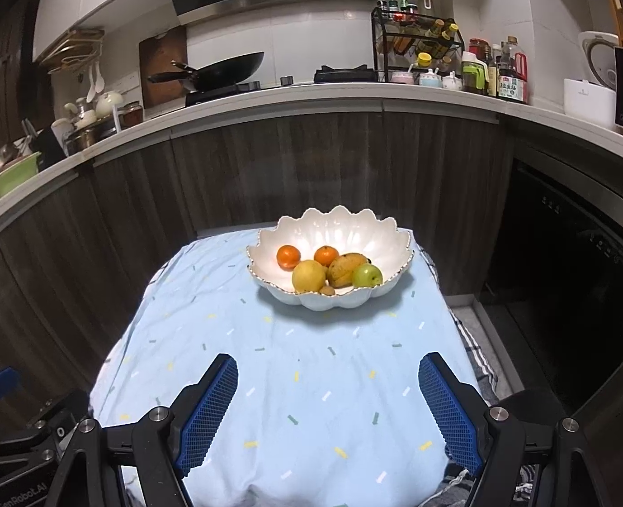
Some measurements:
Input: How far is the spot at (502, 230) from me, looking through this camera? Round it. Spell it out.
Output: Seventy-three centimetres.
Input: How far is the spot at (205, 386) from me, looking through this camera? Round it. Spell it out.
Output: Eight centimetres.
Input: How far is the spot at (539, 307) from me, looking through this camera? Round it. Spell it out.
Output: Fifty-six centimetres.
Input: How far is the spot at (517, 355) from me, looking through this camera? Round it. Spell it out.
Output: Sixty-five centimetres.
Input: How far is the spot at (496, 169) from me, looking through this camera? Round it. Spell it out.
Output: Sixty-nine centimetres.
